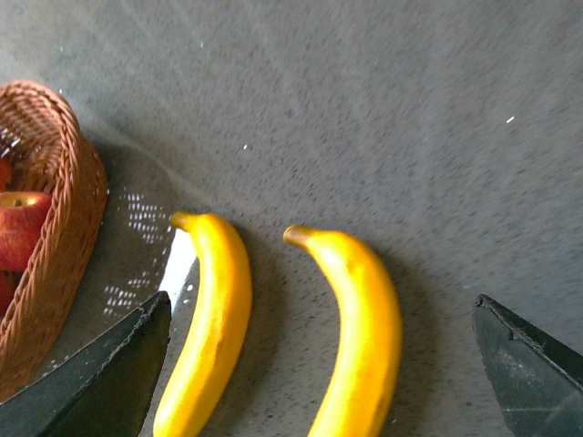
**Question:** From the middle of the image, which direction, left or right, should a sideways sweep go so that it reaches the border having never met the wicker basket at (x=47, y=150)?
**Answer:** Right.

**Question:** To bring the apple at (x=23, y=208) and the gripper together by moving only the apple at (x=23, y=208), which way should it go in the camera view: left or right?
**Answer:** Right.

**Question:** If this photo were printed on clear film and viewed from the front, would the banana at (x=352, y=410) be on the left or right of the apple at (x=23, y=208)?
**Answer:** Right.

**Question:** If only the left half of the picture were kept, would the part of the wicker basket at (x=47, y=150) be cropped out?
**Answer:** No.

